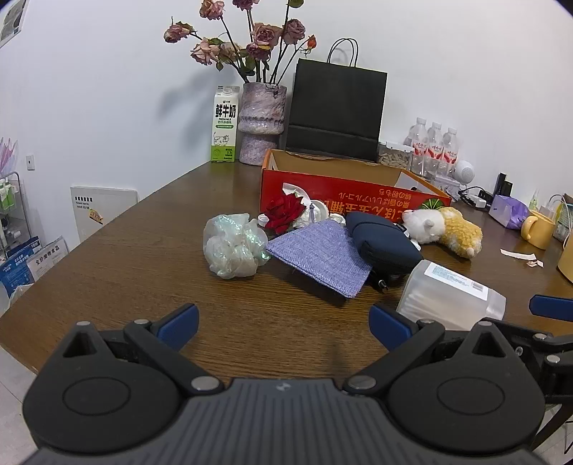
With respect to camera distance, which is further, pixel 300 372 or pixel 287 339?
pixel 287 339

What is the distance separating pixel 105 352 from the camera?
66 millimetres

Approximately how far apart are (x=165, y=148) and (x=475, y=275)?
3.229ft

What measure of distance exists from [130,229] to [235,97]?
1.801 feet

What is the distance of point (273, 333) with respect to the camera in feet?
0.68

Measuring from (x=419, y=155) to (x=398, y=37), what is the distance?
0.41 metres

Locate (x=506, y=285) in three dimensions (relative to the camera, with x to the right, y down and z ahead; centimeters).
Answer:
(33.8, 7.0, 29.8)

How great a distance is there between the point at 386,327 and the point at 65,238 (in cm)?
158.7

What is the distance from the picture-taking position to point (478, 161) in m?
0.78

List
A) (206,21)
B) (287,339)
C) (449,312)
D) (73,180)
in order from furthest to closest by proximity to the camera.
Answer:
(73,180) > (206,21) > (287,339) > (449,312)

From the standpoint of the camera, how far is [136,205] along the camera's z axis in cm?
41.0

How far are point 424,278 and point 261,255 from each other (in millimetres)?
148

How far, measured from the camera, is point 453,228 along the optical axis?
35.8cm

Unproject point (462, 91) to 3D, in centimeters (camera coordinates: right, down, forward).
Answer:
(62.2, -51.8, 67.6)

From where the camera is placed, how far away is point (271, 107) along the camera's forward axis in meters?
0.68

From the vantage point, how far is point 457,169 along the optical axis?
0.75 metres

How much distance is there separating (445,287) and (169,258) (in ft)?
0.90

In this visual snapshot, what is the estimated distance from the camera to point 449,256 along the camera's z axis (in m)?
0.36

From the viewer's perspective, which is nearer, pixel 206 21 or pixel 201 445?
pixel 201 445

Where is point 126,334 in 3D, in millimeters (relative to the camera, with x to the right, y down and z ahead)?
(-57, 35, 81)

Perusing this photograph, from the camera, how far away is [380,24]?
617mm

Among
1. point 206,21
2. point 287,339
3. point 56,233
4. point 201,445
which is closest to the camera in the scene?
point 201,445

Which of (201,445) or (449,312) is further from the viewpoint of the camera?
(449,312)
